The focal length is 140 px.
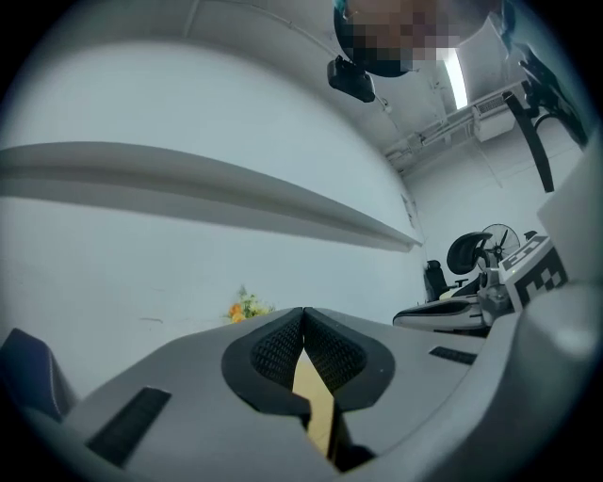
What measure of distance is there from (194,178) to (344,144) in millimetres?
1393

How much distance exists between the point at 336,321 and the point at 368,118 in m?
3.102

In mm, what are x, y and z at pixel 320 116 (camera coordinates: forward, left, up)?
(1179, -212, 1291)

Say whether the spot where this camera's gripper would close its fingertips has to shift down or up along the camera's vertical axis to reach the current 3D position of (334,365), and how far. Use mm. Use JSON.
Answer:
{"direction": "down", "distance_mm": 21}

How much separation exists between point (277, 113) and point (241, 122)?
1.188 ft

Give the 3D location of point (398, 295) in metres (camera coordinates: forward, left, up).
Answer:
(1.515, -1.228, -0.682)

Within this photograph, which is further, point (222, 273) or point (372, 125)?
point (372, 125)

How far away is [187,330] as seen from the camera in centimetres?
39.8

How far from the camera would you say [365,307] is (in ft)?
3.468

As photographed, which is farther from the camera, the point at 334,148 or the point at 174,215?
the point at 334,148

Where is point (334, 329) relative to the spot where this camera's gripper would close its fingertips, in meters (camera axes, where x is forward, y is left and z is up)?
(-0.036, -0.012, 0.001)

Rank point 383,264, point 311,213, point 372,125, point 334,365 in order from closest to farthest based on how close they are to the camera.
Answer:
point 334,365, point 311,213, point 383,264, point 372,125

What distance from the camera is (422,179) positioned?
3053 millimetres

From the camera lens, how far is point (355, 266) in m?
1.132

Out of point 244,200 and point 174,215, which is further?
point 244,200

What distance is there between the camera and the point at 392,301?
1378 mm

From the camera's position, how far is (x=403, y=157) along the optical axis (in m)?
2.764

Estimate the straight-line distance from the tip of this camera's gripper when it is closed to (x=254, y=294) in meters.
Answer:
0.573

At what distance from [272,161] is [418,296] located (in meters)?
2.945

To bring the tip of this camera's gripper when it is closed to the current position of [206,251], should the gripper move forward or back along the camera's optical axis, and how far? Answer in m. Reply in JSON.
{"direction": "forward", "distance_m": 0.429}

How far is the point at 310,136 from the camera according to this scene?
914mm

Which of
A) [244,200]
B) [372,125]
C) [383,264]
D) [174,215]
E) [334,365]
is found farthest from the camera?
[372,125]

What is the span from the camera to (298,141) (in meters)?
0.801

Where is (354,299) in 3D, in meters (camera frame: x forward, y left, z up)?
(1.003, -0.417, -0.452)

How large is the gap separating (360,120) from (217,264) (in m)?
2.987

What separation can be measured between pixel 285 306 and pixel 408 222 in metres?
2.409

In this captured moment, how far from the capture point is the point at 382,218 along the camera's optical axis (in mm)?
1314
